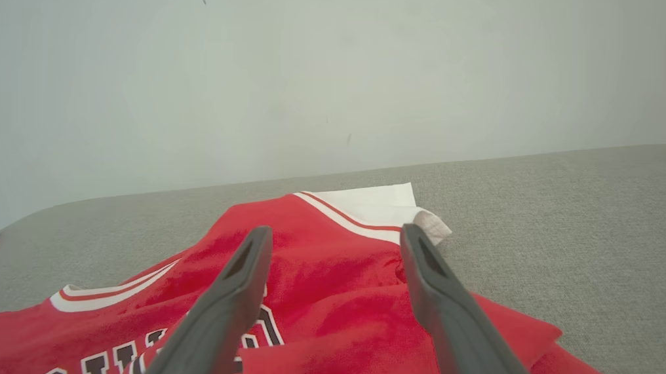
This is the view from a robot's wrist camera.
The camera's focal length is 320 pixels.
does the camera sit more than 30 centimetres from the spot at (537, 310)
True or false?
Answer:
false
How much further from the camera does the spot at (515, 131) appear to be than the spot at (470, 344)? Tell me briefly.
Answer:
Estimated 44.5 centimetres.
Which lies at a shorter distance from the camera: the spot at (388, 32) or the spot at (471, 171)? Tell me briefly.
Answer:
The spot at (471, 171), I think.
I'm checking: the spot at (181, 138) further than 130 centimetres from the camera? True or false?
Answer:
false
